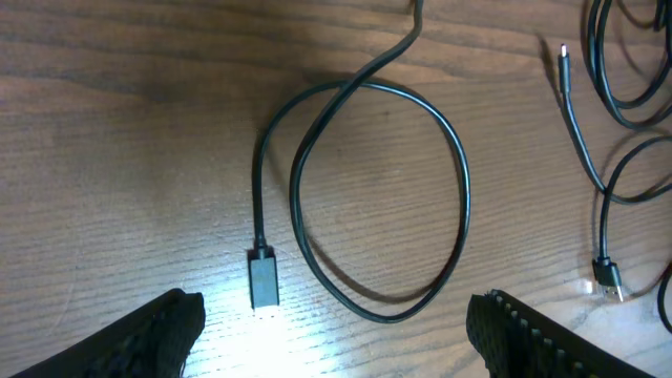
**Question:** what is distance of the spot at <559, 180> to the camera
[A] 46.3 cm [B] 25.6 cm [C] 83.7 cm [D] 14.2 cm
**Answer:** B

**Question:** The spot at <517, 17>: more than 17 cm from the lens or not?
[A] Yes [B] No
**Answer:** A

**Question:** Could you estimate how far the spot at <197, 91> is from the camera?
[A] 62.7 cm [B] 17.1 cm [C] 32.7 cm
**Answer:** B

